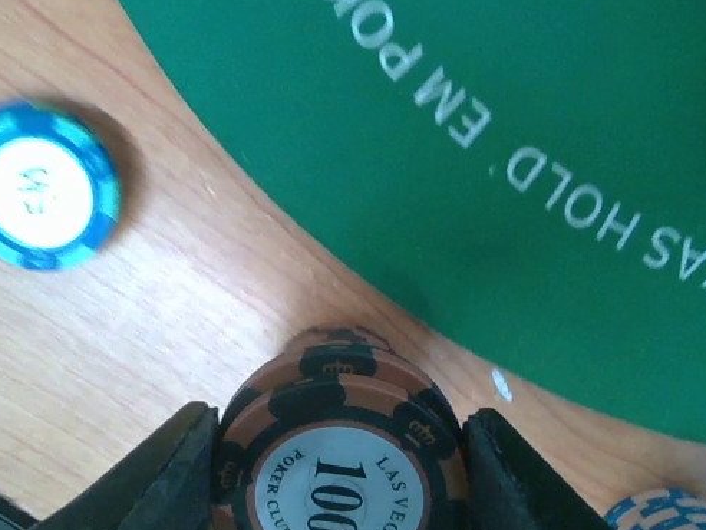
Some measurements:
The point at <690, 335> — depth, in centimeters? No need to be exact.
The camera is 16 centimeters from the point at <690, 335>.
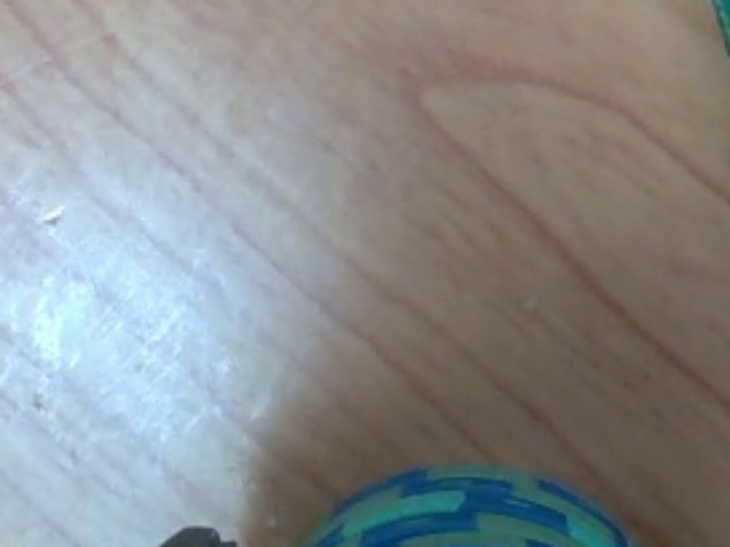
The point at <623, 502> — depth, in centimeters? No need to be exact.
The camera is 10 centimeters from the point at <623, 502>.
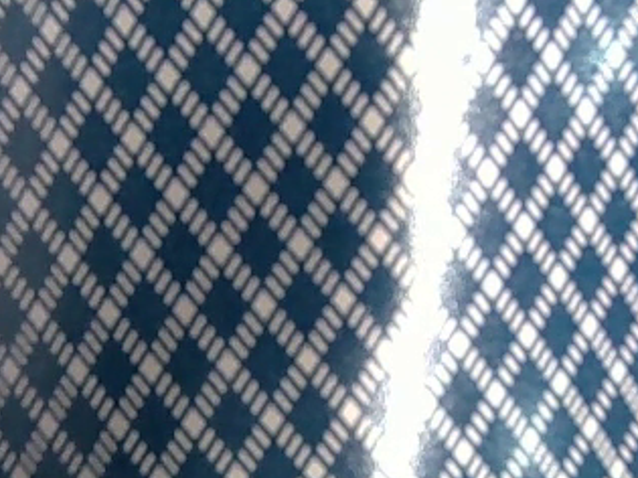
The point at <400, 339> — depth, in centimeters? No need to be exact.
The camera is 5 centimeters from the point at <400, 339>.
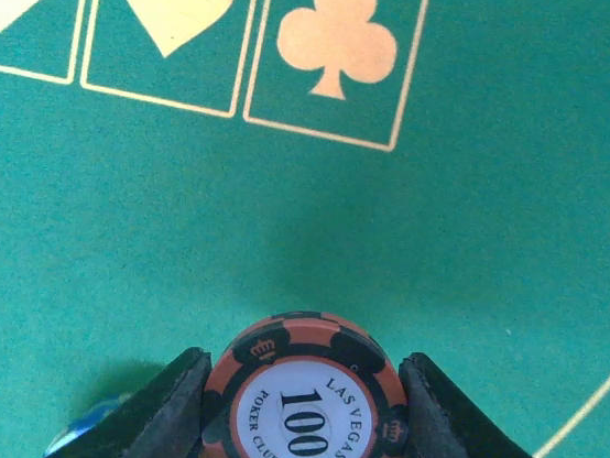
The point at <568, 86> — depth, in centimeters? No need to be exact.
The camera is 12 centimeters from the point at <568, 86>.
